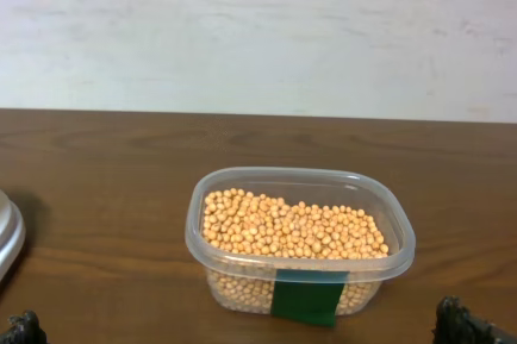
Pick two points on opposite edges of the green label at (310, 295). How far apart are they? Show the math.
True span ≈ 4.6 cm
Edge pixels: (274, 290), (338, 299)
Apparent span = √((338 − 274)² + (299 − 290)²) = 65 px
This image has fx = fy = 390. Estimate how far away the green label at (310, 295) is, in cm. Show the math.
Depth = focal length × true span / apparent span = 390 × 4.6 / 65 = 27.6 cm
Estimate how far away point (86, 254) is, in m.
0.347
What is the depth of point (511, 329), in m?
0.292
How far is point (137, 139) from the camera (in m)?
0.529
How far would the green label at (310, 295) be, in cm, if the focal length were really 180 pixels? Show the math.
Depth = focal length × true span / apparent span = 180 × 4.6 / 65 = 12.7 cm
